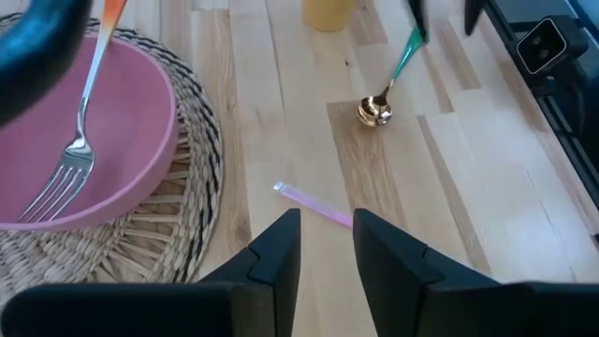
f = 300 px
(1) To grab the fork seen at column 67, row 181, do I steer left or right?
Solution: That's left.
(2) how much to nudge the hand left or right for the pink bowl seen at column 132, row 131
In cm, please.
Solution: Estimate: 15.9 cm left.
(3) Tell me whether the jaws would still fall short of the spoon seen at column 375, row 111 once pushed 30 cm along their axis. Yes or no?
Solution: no
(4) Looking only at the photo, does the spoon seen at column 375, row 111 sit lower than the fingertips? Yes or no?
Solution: No.
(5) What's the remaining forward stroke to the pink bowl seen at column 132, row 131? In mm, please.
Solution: Approximately 163 mm.
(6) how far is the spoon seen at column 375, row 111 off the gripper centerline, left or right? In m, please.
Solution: Best guess: 0.061 m right.
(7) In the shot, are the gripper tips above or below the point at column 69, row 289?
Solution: The gripper tips appear above the point at column 69, row 289 in the shot.
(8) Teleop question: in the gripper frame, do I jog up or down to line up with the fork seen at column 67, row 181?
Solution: It's down in the gripper's frame.
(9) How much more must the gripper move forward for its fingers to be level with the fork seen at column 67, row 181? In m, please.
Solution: 0.108 m in the pointing direction.
